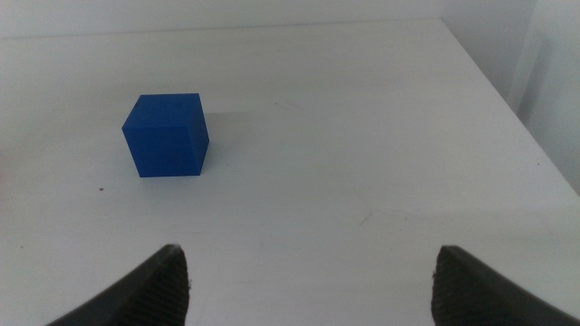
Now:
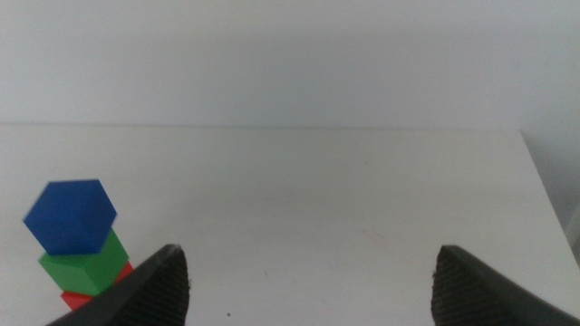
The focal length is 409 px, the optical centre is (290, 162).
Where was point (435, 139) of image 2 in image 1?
[355, 30]
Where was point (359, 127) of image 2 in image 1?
[274, 27]
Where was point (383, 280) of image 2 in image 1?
[300, 140]
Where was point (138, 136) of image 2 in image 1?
[10, 46]
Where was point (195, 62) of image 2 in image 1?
out of view
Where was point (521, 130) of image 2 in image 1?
[441, 21]
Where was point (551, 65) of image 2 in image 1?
out of view
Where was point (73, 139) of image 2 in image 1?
out of view
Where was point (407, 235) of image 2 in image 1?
[327, 103]
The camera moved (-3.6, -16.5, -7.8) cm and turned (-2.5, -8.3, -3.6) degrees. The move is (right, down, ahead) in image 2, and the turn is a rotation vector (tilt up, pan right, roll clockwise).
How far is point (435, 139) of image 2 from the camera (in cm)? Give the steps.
Same point in image 1: (355, 30)
Lens distortion: small
With the camera's turn undone = (355, 30) rotated by (2.5, 8.3, 3.6) degrees = (428, 11)
Parallax in y = 11 − 139 = -128 px
Pixels from centre = 11 − 162 = -151 px
Depth = (focal length × move down − pixels from centre × move ahead) ÷ parallax = (409 × (-16.5) − (-151) × (-7.8)) ÷ (-128) = (-6748.5 − 1177.8) ÷ (-128) = -7926.3 ÷ (-128) = 61.9 cm
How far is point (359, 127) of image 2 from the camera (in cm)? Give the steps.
Same point in image 1: (274, 27)
Lens distortion: small
With the camera's turn undone = (274, 27) rotated by (2.5, 8.3, 3.6) degrees = (343, 7)
Parallax in y = 7 − 127 = -120 px
Pixels from centre = 7 − 162 = -155 px
Depth = (focal length × move down − pixels from centre × move ahead) ÷ parallax = (409 × (-16.5) − (-155) × (-7.8)) ÷ (-120) = (-6748.5 − 1209) ÷ (-120) = -7957.5 ÷ (-120) = 66.3 cm
